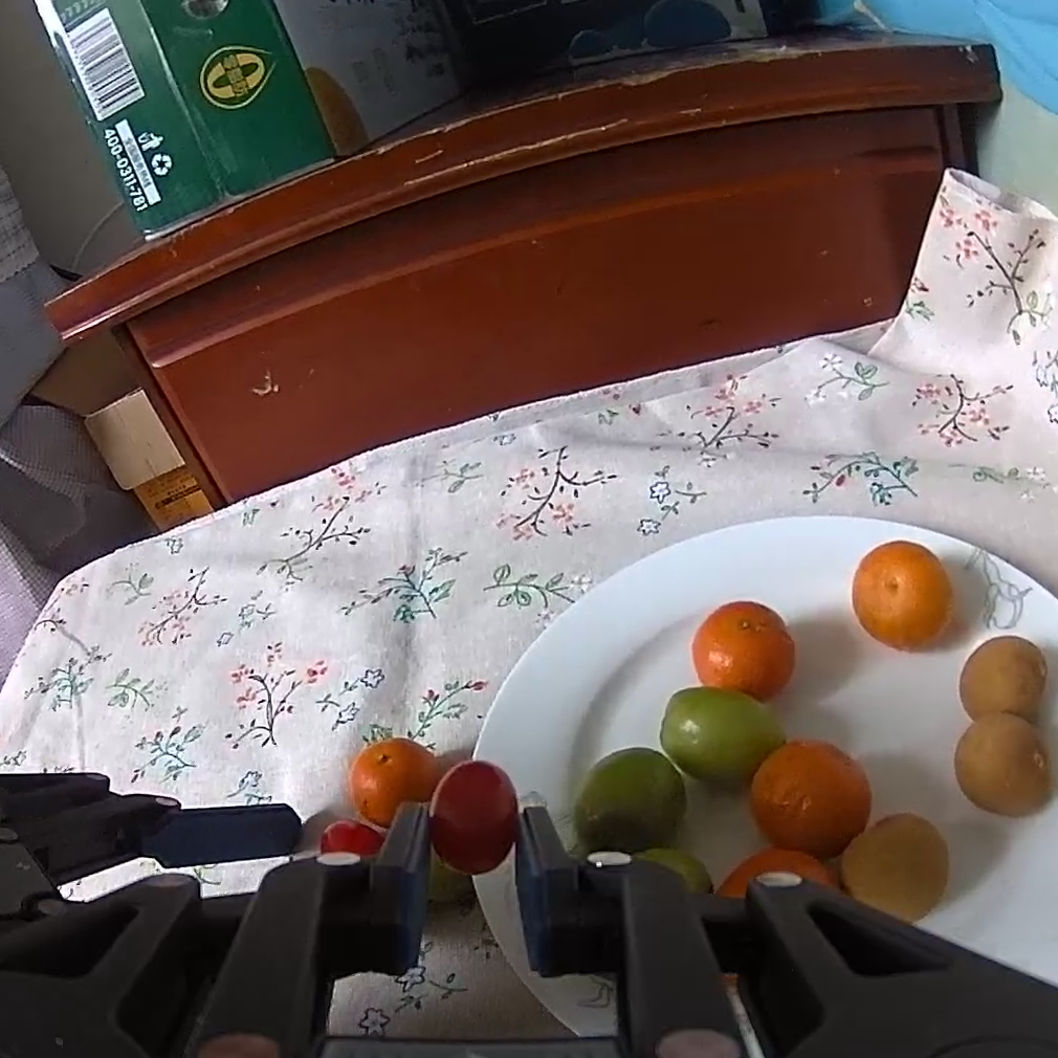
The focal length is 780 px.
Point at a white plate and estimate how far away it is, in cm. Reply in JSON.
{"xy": [1039, 889], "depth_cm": 15.3}
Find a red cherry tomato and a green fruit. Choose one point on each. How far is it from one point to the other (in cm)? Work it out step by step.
Red cherry tomato: at (475, 805), depth ≈ 13.4 cm
Green fruit: at (719, 733), depth ≈ 20.5 cm
Gap across the image ≈ 6.8 cm
Depth gap = 20.5 − 13.4 = 7.1 cm
Distance = √(gap across the image² + depth gap²) = √(6.8² + 7.1²) = 9.8 cm
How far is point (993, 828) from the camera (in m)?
0.17
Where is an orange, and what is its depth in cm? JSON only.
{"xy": [812, 799], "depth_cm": 17.7}
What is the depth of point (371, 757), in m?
0.25
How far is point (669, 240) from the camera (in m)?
0.33
